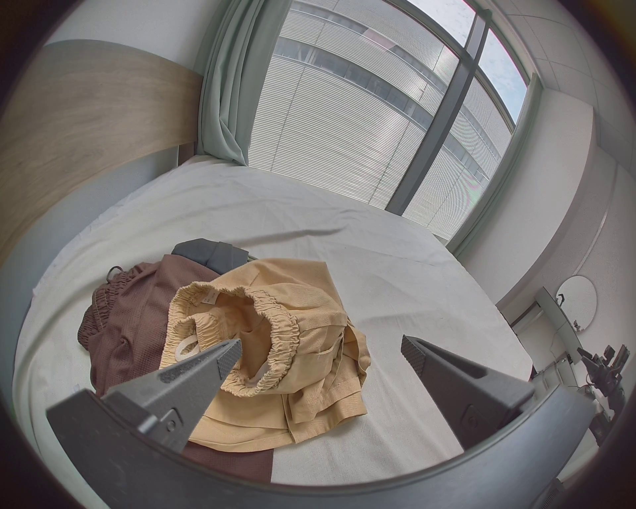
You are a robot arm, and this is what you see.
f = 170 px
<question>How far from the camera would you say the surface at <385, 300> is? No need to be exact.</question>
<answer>442 millimetres</answer>
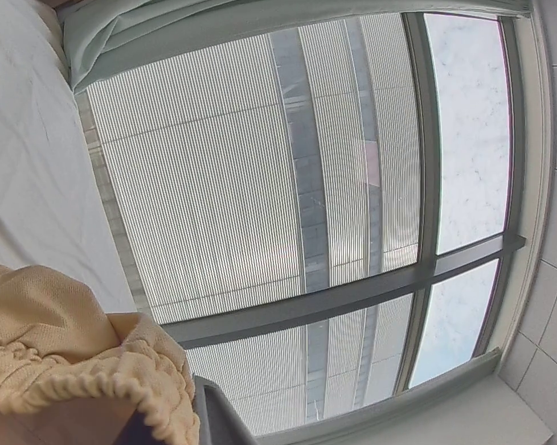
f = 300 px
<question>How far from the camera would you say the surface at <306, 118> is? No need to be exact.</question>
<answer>1293 millimetres</answer>
